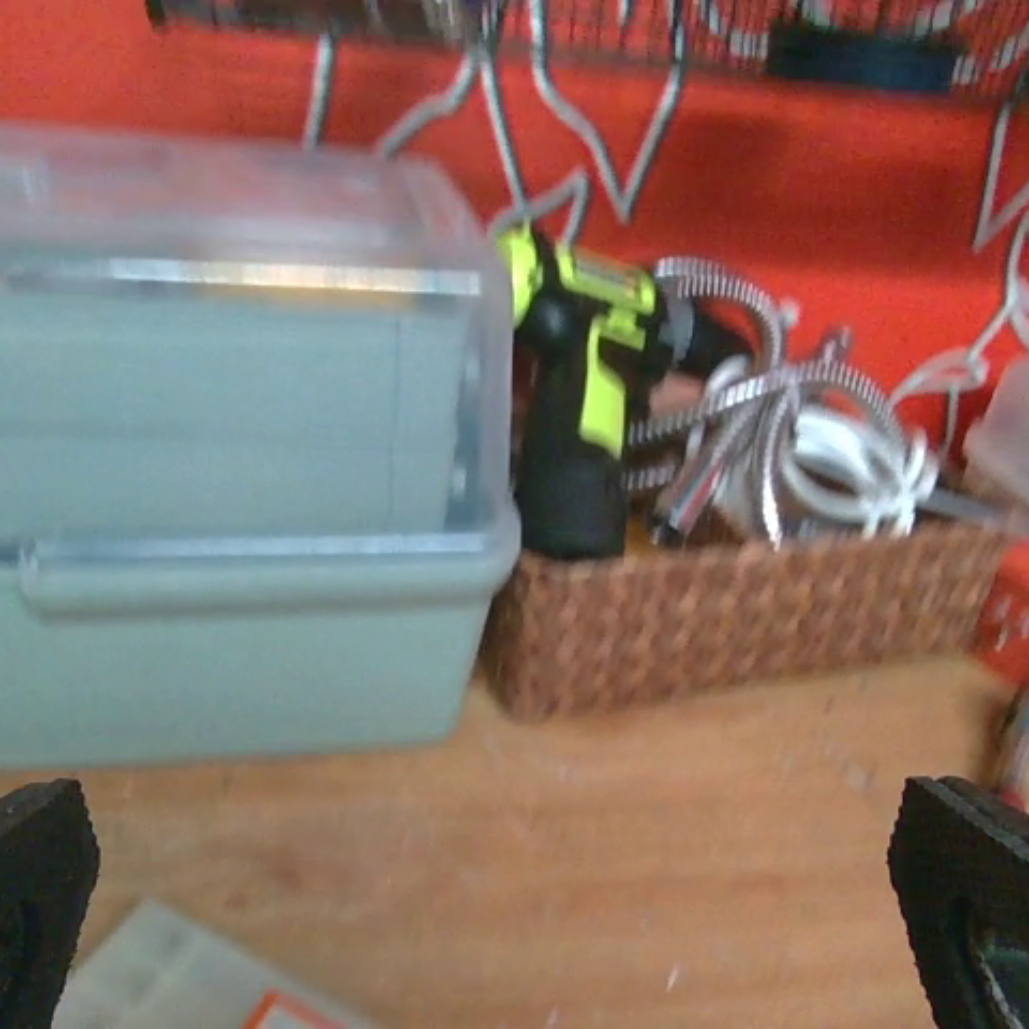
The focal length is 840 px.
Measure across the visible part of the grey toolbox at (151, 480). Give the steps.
True size ≈ 25.4 cm
Edges: (151, 138), (151, 759)
Size in pixels = 759 − 138 = 621 px
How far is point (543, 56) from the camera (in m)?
0.441
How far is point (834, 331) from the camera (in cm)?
45.2
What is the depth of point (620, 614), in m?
0.361
